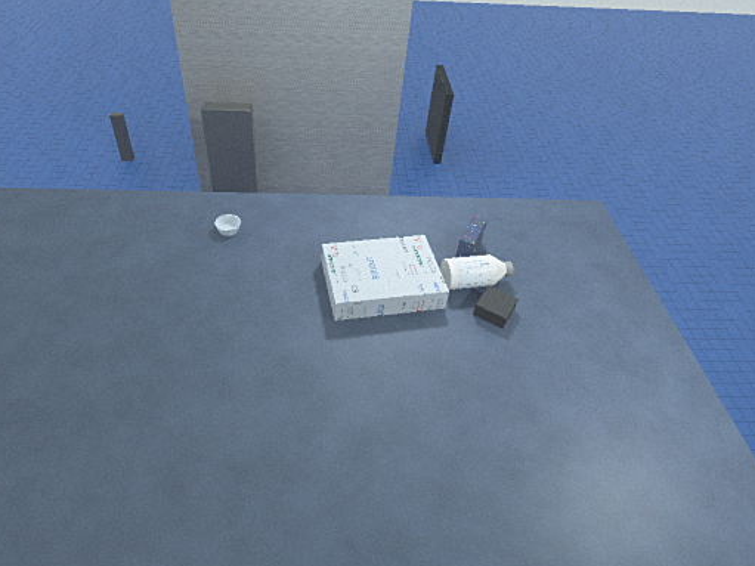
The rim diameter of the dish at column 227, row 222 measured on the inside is 2 inches.
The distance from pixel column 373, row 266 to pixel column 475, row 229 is 10 inches.
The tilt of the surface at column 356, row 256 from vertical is 90 deg.
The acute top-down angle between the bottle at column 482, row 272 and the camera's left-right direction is 12 deg.
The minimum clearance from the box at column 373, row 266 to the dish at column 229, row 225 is 8 inches.
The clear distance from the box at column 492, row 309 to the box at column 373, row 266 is 2 inches.
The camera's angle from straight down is 44 deg.
